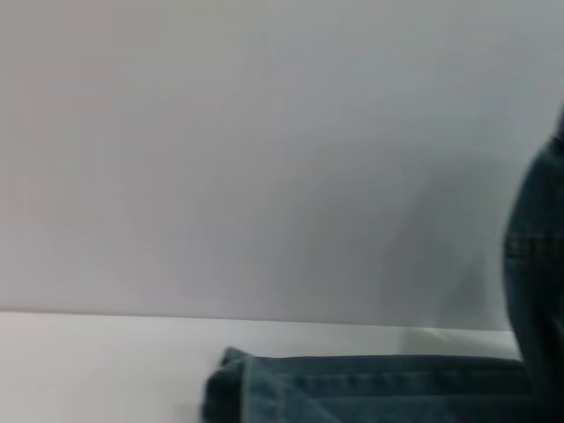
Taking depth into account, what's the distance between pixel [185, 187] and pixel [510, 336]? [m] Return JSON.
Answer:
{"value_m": 0.30}
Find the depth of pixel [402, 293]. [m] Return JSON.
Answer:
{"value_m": 0.42}
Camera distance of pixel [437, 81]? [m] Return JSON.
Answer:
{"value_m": 0.35}
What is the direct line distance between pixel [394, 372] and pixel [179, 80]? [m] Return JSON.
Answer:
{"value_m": 0.23}
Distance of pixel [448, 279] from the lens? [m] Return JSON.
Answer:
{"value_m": 0.43}
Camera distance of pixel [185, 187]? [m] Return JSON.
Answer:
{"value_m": 0.34}
